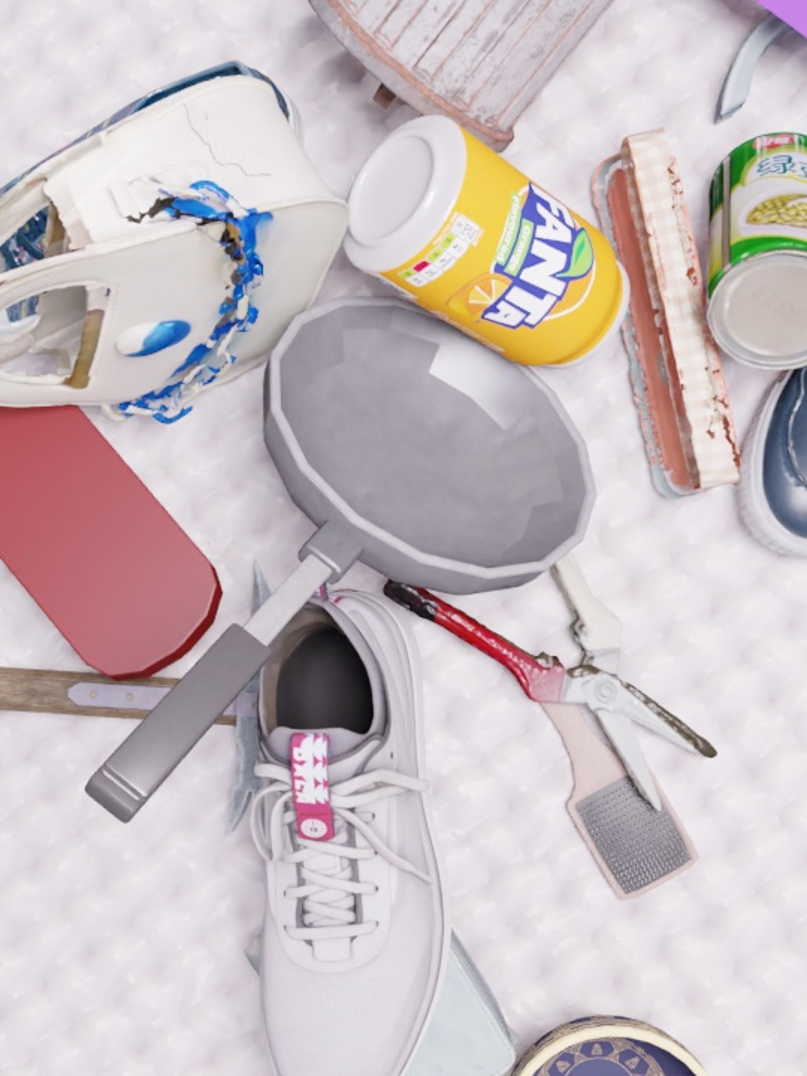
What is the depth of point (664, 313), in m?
0.682
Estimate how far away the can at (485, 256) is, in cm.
67.4
